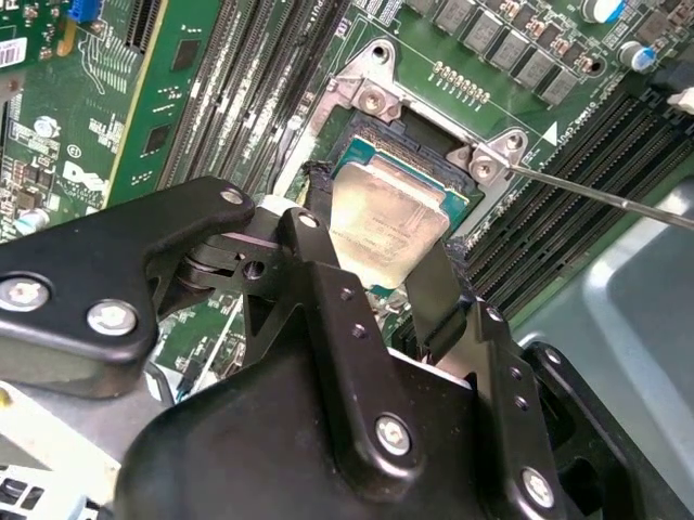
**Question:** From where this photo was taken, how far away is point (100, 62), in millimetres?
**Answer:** 144 millimetres

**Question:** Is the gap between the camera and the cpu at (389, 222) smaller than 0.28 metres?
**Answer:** yes

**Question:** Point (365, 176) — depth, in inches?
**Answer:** 5.4 inches

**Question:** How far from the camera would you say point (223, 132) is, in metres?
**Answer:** 0.152 metres

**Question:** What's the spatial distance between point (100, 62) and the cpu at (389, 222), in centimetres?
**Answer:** 11.2 centimetres

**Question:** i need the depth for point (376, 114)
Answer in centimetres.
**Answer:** 14.3 centimetres

